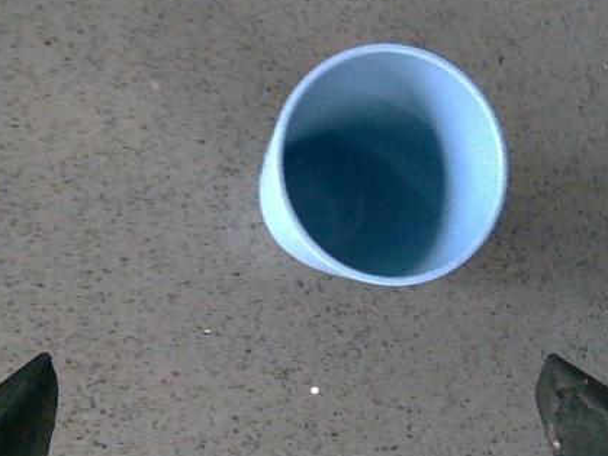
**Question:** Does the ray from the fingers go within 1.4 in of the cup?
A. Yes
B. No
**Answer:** B

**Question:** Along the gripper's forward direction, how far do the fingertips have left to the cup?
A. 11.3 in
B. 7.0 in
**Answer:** B

